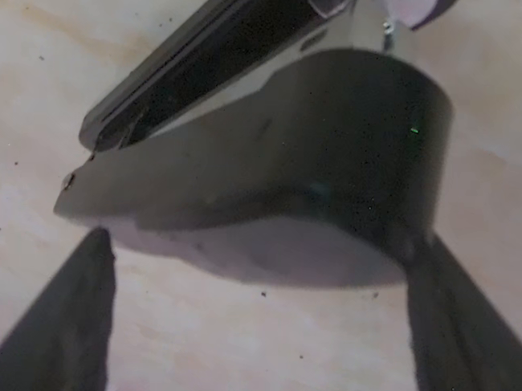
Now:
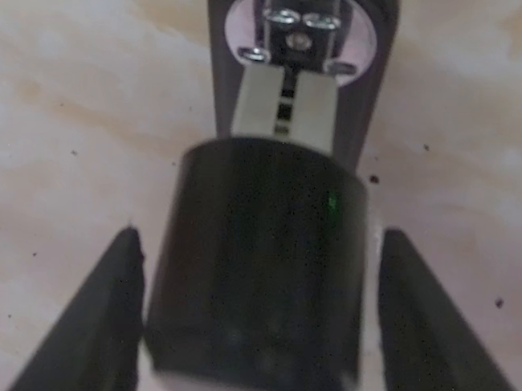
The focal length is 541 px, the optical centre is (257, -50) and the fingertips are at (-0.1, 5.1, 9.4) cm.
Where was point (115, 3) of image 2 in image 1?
out of view
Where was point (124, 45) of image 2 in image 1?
out of view
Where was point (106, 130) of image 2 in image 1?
[67, 35]
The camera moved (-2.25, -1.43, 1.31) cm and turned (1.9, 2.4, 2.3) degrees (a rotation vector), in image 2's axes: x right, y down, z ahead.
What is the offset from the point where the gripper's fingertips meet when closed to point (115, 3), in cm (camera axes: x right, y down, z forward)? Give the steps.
Same point in image 1: out of view, so can't triangulate
Depth by eye ≈ 11.9 cm
Right of the camera = (x − centre x) × depth / focal length = (115 − 257) × 11.9 / 541 = -3.1 cm
Down from the camera = (y − centre y) × depth / focal length = (3 − (-50)) × 11.9 / 541 = 1.2 cm
Offset = (right, down, depth) − fingertips = (-3.1, 1.2, 11.9) − (-0.1, 5.1, 9.4) = (-3.0, -3.9, 2.5) cm
Would the fingertips close on that exact spot? no
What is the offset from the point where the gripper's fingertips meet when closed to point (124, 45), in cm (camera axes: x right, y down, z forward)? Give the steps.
Same point in image 1: out of view, so can't triangulate
Depth by eye ≈ 12.7 cm
Right of the camera = (x − centre x) × depth / focal length = (124 − 257) × 12.7 / 541 = -3.1 cm
Down from the camera = (y − centre y) × depth / focal length = (45 − (-50)) × 12.7 / 541 = 2.2 cm
Offset = (right, down, depth) − fingertips = (-3.1, 2.2, 12.7) − (-0.1, 5.1, 9.4) = (-3.0, -2.9, 3.3) cm
Would the fingertips close on that exact spot? no
